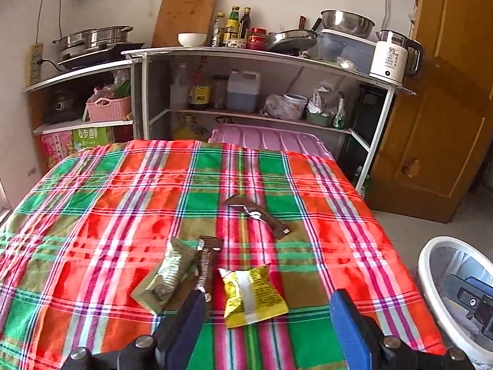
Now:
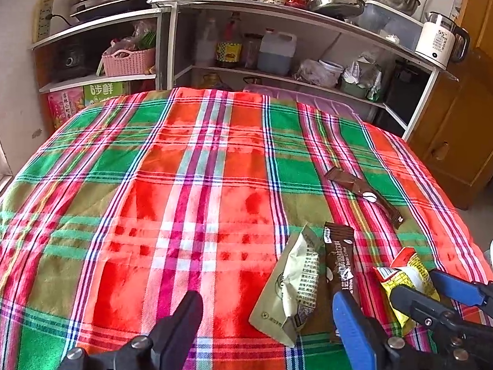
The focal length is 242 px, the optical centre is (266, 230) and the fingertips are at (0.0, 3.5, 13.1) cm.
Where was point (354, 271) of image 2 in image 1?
[212, 269]
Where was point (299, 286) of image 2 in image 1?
[166, 276]
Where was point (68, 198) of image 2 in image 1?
[49, 225]
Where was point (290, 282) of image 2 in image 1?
[161, 274]
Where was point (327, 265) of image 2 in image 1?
[197, 265]
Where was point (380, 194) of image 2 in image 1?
[268, 212]
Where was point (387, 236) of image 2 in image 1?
[263, 245]
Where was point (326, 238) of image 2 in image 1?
[200, 247]
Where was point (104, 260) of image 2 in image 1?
[64, 261]
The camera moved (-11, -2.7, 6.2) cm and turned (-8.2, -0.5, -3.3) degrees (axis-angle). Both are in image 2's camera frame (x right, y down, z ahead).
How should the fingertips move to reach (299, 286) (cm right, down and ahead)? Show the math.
Match in image 1: (166, 276)
Lens distortion: too large to triangulate
Depth ≈ 14.3 cm
Right of the camera = (x − centre x) × depth / focal length = (299 − 266) × 14.3 / 242 = 2.0 cm
Down from the camera = (y − centre y) × depth / focal length = (286 − 230) × 14.3 / 242 = 3.3 cm
From the fingertips = (right, down, depth) − fingertips = (2.0, 3.3, 14.3) − (0.0, 3.5, 13.1) = (2.0, -0.2, 1.2) cm
Would the fingertips close on that exact spot? maybe
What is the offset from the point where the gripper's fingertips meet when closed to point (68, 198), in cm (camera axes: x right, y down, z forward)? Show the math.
Match in image 1: (49, 225)
Lens distortion: significant, but it mostly cancels in the depth
With the camera's turn undone = (49, 225) rotated by (8.2, 0.5, 3.3) degrees = (51, 178)
Disparity in y = 178 − 198 = -20 px
Pixels from centre = 178 − 230 = -52 px
Depth = (focal length × move down − pixels from centre × move ahead) / disparity = (242 × (-2.7) − (-52) × 6.2) / (-20) = (-653.4 − (-322.4)) / (-20) = -331 / (-20) = 16.6 cm
Right of the camera ≈ -18.4 cm
Down from the camera ≈ -3.0 cm
From the fingertips = (right, down, depth) − fingertips = (-18.4, -3.0, 16.6) − (0.0, 3.5, 13.1) = (-18.4, -6.5, 3.5) cm
Would the fingertips close on that exact spot? no
